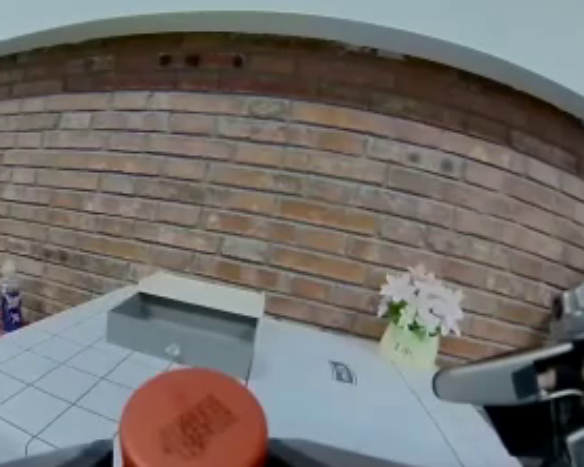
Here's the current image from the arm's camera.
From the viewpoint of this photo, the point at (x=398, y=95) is 0.790 metres away.
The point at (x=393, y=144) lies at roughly 0.792 metres from the camera.
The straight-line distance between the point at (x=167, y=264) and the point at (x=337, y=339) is 0.467 metres.
